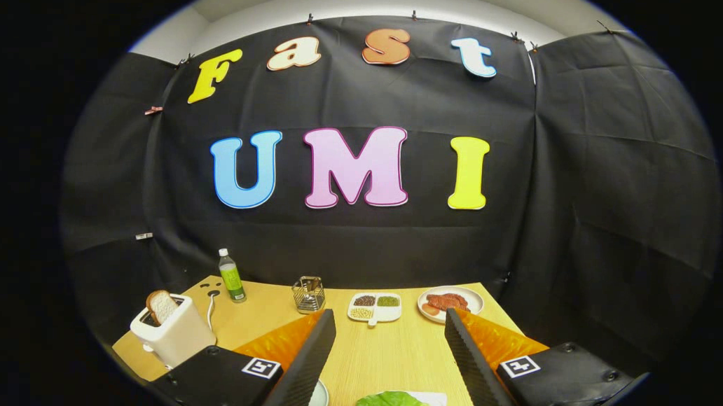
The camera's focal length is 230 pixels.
Point to the worktop. Answer: (389, 356)
How much distance separates the camera from the point at (587, 225), in millimeters? Answer in a sentence. Answer: The photo places the point at (587, 225) at a depth of 517 mm.
nearer the camera? the point at (389, 358) or the point at (480, 199)
Answer in a sentence. Answer: Weighing the point at (389, 358) against the point at (480, 199) for camera distance, the nearer is the point at (389, 358).
